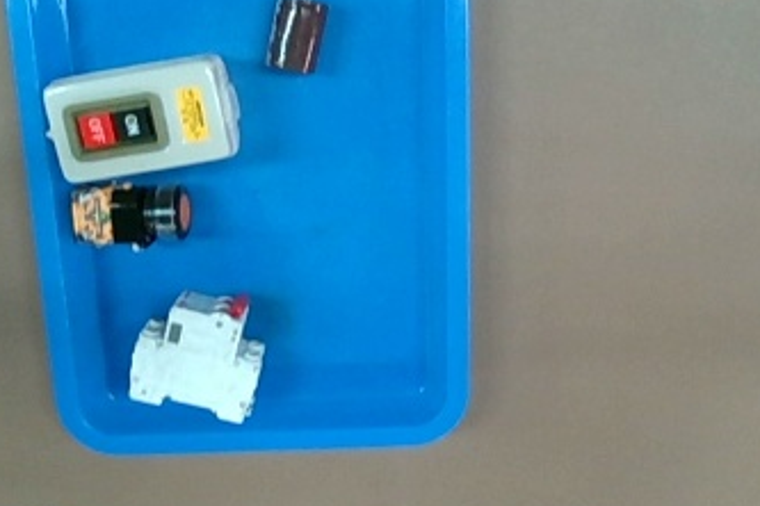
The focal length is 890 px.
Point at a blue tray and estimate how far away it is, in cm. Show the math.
Position in the image: (336, 219)
Opposite edges: (27, 184), (468, 175)
Span in the image = √((468 − 27)² + (184 − 175)²) = 441 px
True span ≈ 26.3 cm
Depth = focal length × true span ÷ span in the image = 890 × 26.3 ÷ 441 = 53.1 cm
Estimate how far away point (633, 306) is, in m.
0.585
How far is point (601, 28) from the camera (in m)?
0.537
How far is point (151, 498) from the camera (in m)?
0.615
